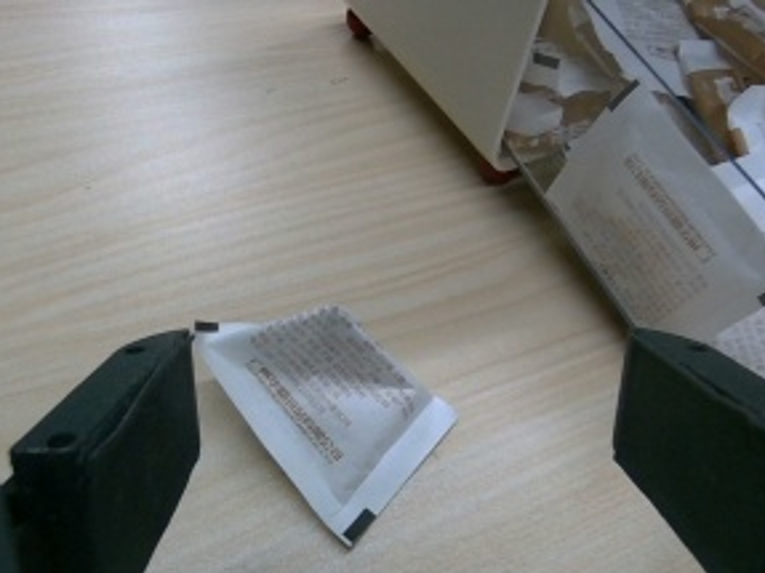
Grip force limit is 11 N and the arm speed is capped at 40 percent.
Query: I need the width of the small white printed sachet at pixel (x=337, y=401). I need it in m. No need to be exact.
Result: approximately 0.04 metres
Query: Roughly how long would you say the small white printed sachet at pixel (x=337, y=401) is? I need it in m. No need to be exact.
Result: approximately 0.06 metres
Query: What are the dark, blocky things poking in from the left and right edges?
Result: The gripper's jaws
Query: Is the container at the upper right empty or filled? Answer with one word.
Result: Filled
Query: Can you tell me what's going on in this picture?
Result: Two dark gripper jaws are positioned on either side of a small printed packet on a pale wood-grain surface, with a container full of similar packets and brown and white scraps at the upper right.
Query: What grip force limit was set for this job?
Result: The grip force limit is 11 N.
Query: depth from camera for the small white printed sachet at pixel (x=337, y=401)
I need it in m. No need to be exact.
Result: approximately 0.16 metres
